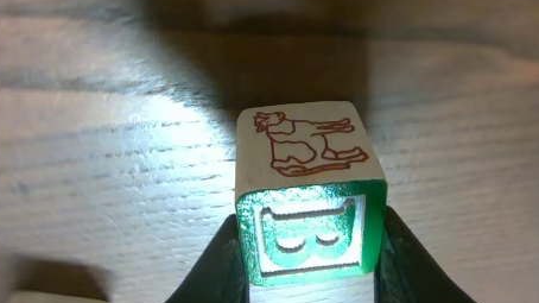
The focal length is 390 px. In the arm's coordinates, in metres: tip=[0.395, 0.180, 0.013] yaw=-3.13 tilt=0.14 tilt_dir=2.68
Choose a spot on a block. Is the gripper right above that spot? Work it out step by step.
Block: pixel (311, 182)
Where the gripper would land: (300, 245)
Gap right in the picture ≈ 0.001 m
Gap up in the picture ≈ 0.026 m
Picture right, in the arm's axes = (cos(yaw), sin(yaw)) = (cos(-3.13), sin(-3.13)) = (-1.000, -0.012)
Picture up, in the arm's axes = (-sin(yaw), cos(yaw)) = (0.012, -1.000)
Move = gap right × picture right + gap up × picture up = 0.001 × (-1.000, -0.012) + 0.026 × (0.012, -1.000) = (-0.001, -0.026) m
Target = tip + move = (0.395, 0.180) + (-0.001, -0.026) = (0.394, 0.154) m
Length of the move = √((-0.001)² + (-0.026)²) = 0.026 m
Lined up (within 0.02 m)? 0.026 ≥ 0.02, so no
